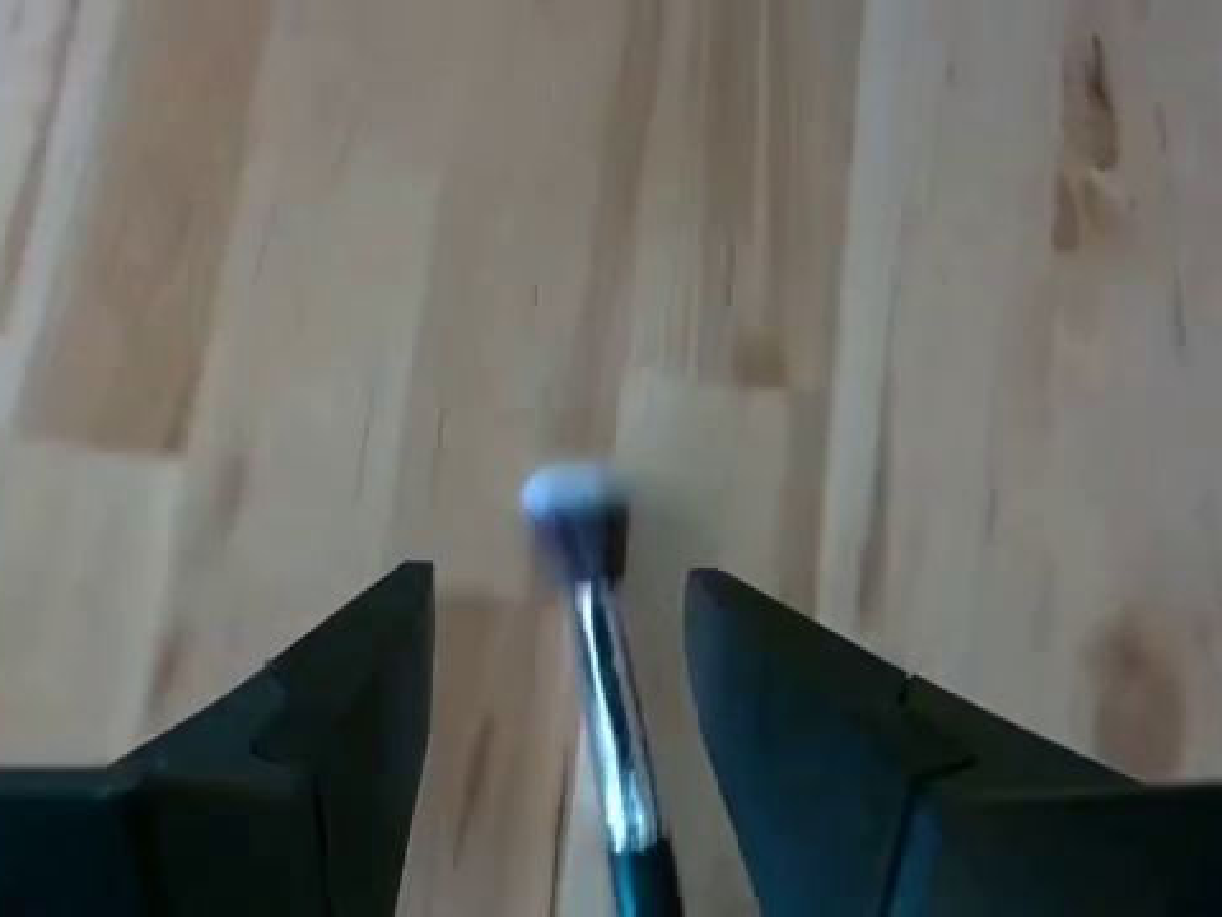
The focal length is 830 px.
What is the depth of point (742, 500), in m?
0.163
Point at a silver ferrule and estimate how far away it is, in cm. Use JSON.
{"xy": [614, 727], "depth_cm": 15.5}
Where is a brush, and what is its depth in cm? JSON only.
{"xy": [576, 497], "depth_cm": 16.2}
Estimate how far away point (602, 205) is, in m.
0.170
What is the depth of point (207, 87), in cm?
17.5
